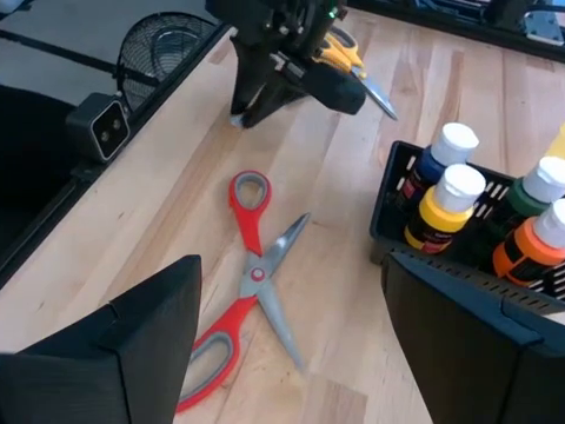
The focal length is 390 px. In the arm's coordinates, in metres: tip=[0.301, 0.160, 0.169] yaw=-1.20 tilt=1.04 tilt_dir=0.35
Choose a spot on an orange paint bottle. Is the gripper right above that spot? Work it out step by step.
Orange paint bottle: at (538, 246)
Going straight down, the gripper lands at: (273, 411)
Error right in the image ≈ 0.174 m
Error up in the image ≈ 0.085 m
Image right, in the arm's axes = (cos(yaw), sin(yaw)) = (cos(-1.20), sin(-1.20)) = (0.362, -0.932)
Image up, in the arm's axes = (-sin(yaw), cos(yaw)) = (0.932, 0.362)
Move = error right × image right + error up × image up = 0.174 × (0.362, -0.932) + 0.085 × (0.932, 0.362) = (0.142, -0.131) m
New position = tip + move = (0.301, 0.160) + (0.142, -0.131) = (0.443, 0.029) m
Length of the move = √(0.142² + (-0.131)²) = 0.193 m
Lined up (within 0.02 m)? 0.193 ≥ 0.02, so no
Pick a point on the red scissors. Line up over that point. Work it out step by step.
Red scissors: at (258, 287)
Going straight down, the gripper lands at: (273, 411)
Error right in the image ≈ -0.011 m
Error up in the image ≈ 0.085 m
Image right, in the arm's axes = (cos(yaw), sin(yaw)) = (cos(-1.20), sin(-1.20)) = (0.362, -0.932)
Image up, in the arm's axes = (-sin(yaw), cos(yaw)) = (0.932, 0.362)
Move = error right × image right + error up × image up = -0.011 × (0.362, -0.932) + 0.085 × (0.932, 0.362) = (0.075, 0.041) m
New position = tip + move = (0.301, 0.160) + (0.075, 0.041) = (0.376, 0.201) m
Length of the move = √(0.075² + 0.041²) = 0.085 m
Lined up before moving (within 0.02 m)? 0.085 ≥ 0.02, so no
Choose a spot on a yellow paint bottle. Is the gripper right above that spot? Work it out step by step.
Yellow paint bottle: at (446, 206)
Going straight down, the gripper lands at: (273, 411)
Error right in the image ≈ 0.113 m
Error up in the image ≈ 0.108 m
Image right, in the arm's axes = (cos(yaw), sin(yaw)) = (cos(-1.20), sin(-1.20)) = (0.362, -0.932)
Image up, in the arm's axes = (-sin(yaw), cos(yaw)) = (0.932, 0.362)
Move = error right × image right + error up × image up = 0.113 × (0.362, -0.932) + 0.108 × (0.932, 0.362) = (0.142, -0.066) m
New position = tip + move = (0.301, 0.160) + (0.142, -0.066) = (0.443, 0.094) m
Length of the move = √(0.142² + (-0.066)²) = 0.157 m
Lined up (within 0.02 m)? 0.157 ≥ 0.02, so no
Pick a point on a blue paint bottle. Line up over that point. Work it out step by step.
Blue paint bottle: at (449, 152)
Going straight down, the gripper lands at: (273, 411)
Error right in the image ≈ 0.124 m
Error up in the image ≈ 0.151 m
Image right, in the arm's axes = (cos(yaw), sin(yaw)) = (cos(-1.20), sin(-1.20)) = (0.362, -0.932)
Image up, in the arm's axes = (-sin(yaw), cos(yaw)) = (0.932, 0.362)
Move = error right × image right + error up × image up = 0.124 × (0.362, -0.932) + 0.151 × (0.932, 0.362) = (0.186, -0.061) m
New position = tip + move = (0.301, 0.160) + (0.186, -0.061) = (0.487, 0.099) m
Length of the move = √(0.186² + (-0.061)²) = 0.196 m
Lined up before moving (within 0.02 m)? 0.196 ≥ 0.02, so no
